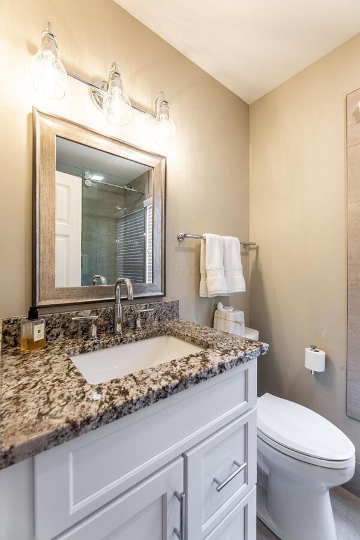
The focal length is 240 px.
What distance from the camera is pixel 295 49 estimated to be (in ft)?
4.56

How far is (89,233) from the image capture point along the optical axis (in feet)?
3.40

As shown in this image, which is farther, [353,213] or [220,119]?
[220,119]

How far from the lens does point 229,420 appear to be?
76 centimetres

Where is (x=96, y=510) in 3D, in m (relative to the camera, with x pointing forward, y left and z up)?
(0.50, 0.17, -0.50)

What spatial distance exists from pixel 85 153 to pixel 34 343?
78cm

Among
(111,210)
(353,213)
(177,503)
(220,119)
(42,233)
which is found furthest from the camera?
(220,119)

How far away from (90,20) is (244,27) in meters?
0.78

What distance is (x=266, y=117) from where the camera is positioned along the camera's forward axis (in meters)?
1.72

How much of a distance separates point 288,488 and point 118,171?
166 cm

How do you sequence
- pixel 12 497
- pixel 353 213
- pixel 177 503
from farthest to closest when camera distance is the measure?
pixel 353 213 > pixel 177 503 > pixel 12 497

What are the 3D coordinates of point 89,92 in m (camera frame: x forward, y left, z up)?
(1.04, 0.39, 0.76)

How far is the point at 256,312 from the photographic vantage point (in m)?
1.79

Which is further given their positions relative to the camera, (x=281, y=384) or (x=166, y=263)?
(x=281, y=384)

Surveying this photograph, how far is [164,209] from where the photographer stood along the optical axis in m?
1.27

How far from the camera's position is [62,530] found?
46 cm

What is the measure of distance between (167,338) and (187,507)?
0.55m

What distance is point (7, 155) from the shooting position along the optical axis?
34.0 inches

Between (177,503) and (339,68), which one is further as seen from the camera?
(339,68)

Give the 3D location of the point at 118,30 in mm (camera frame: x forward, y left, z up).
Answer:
(1136, 289, 1127)

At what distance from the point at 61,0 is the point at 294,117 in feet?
4.45

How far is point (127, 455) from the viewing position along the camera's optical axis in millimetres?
541

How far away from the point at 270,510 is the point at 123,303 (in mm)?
1220
